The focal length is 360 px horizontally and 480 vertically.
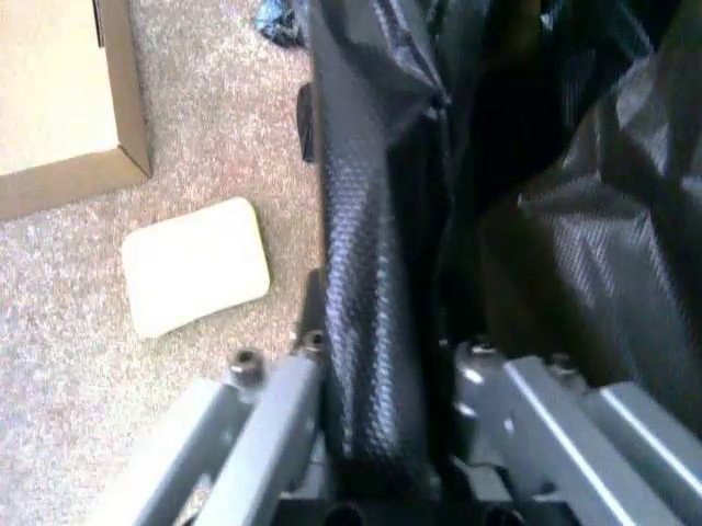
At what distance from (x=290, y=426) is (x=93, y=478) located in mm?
304

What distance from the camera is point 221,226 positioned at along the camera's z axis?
1.011 feet

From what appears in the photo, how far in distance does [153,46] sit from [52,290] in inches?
7.74

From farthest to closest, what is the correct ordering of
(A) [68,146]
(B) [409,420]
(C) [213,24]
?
(C) [213,24] → (A) [68,146] → (B) [409,420]

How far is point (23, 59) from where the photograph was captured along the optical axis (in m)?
0.277

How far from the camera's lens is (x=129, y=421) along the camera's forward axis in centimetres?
29.3

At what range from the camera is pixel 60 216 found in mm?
313

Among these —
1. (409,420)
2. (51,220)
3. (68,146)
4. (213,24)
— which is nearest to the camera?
(409,420)

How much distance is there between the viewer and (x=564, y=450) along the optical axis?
6.6 centimetres

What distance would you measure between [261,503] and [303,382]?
26 mm

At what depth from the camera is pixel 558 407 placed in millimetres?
73

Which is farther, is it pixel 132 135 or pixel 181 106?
pixel 181 106

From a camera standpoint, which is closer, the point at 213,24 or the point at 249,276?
the point at 249,276

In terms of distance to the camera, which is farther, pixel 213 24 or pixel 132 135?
pixel 213 24

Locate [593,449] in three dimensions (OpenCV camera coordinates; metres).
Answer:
(0.045, 0.025, 0.064)

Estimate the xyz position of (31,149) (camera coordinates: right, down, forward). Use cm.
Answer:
(-24.5, -6.7, 26.9)

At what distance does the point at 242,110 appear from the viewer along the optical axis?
0.351 m

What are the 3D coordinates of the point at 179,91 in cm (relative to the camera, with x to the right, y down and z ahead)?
(-16.8, -12.9, 34.7)

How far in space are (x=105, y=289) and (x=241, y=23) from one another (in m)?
0.235

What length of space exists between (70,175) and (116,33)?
106mm

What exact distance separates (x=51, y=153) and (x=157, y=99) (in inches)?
4.02

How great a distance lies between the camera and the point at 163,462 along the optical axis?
0.211 ft

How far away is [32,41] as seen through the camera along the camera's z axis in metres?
0.279
